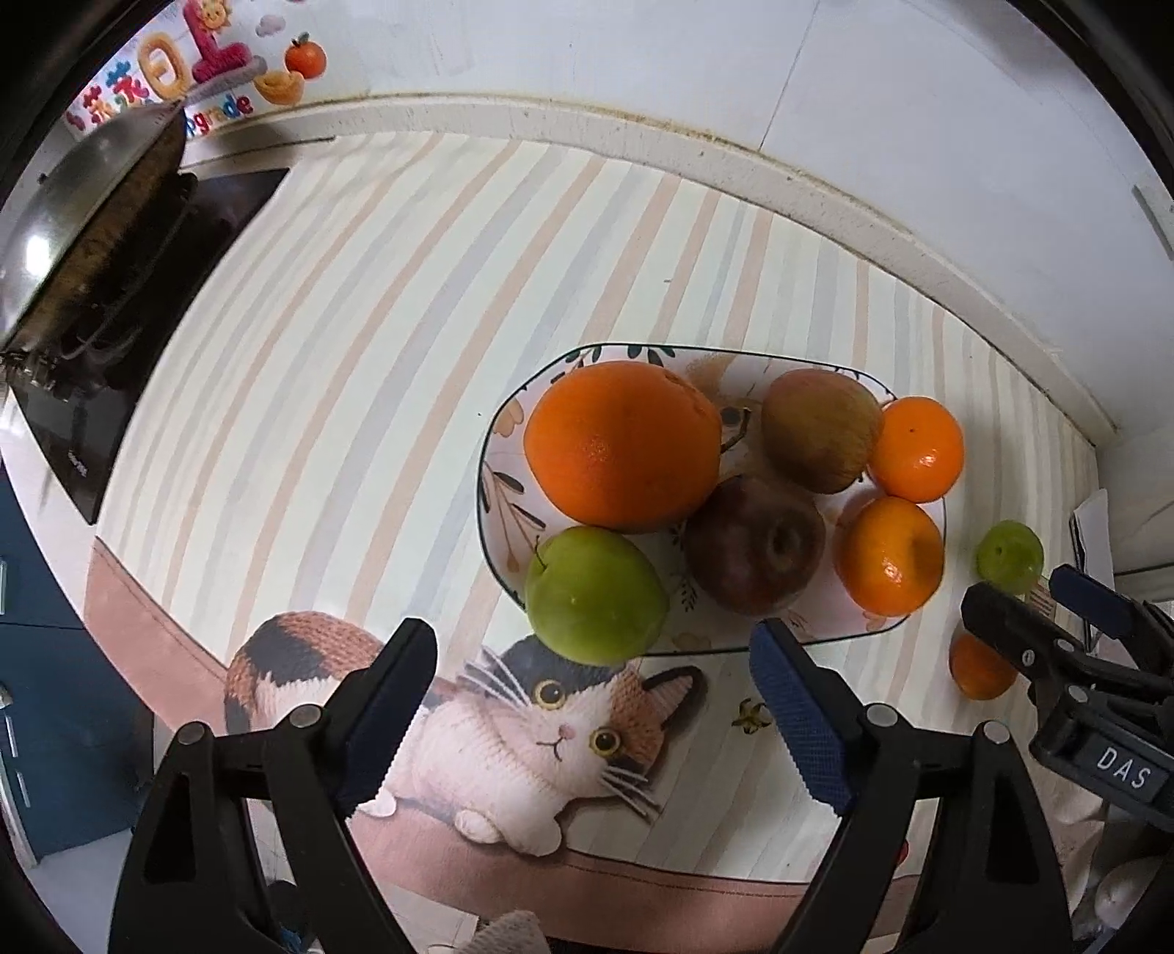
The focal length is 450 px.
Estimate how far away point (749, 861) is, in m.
0.20
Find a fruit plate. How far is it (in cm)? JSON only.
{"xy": [515, 514], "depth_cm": 21.7}
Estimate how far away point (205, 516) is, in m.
0.22
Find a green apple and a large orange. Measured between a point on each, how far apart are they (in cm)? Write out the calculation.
Green apple: pixel (596, 601), depth ≈ 16.0 cm
Large orange: pixel (621, 442), depth ≈ 16.1 cm
Gap in the image plane ≈ 5.8 cm
Depth gap = 16.1 − 16.0 = 0.1 cm
Total distance = √(gap in the image plane² + depth gap²) = √(5.8² + 0.1²) = 5.8 cm
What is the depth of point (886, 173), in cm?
21.7
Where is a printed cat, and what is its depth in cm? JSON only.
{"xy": [532, 730], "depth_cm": 21.0}
